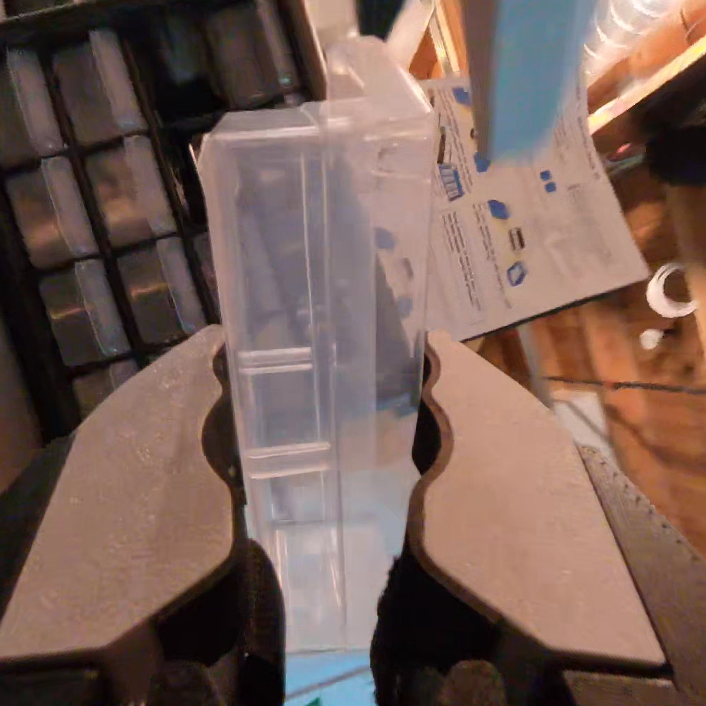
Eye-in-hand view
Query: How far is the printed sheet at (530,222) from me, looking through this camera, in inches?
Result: 26.1 inches
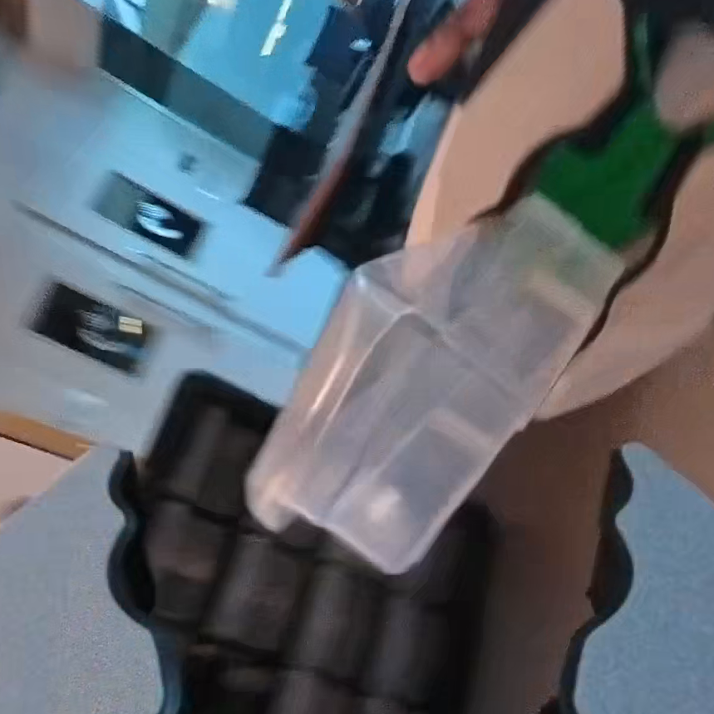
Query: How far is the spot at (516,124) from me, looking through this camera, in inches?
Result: 7.3 inches
